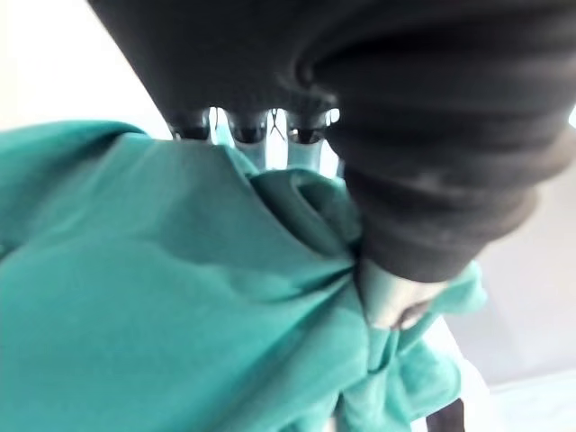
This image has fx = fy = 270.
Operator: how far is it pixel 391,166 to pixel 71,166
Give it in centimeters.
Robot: 10.2
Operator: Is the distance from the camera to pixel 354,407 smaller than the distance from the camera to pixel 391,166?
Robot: no
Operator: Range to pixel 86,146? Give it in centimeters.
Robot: 8.7
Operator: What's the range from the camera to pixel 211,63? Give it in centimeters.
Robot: 7.0
